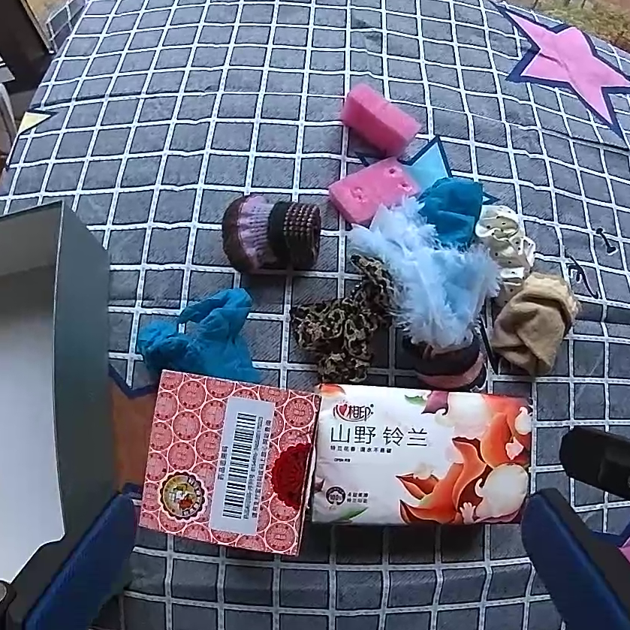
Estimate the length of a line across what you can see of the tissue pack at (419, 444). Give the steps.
Physical size ≈ 9.0 cm
Endpoints: (415, 524), (423, 390)
Size in the image = √((423 - 415)² + (524 - 390)²) = 134 px
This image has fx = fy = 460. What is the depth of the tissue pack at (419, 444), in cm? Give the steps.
Distance = focal length × physical size / size in the image = 460 × 9.0 / 134 = 30.9 cm
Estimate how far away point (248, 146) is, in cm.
39.1
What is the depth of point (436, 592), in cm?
33.1
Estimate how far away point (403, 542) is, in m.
0.35
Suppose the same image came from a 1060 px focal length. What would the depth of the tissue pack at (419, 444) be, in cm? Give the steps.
Distance = focal length × physical size / size in the image = 1060 × 9.0 / 134 = 71.2 cm
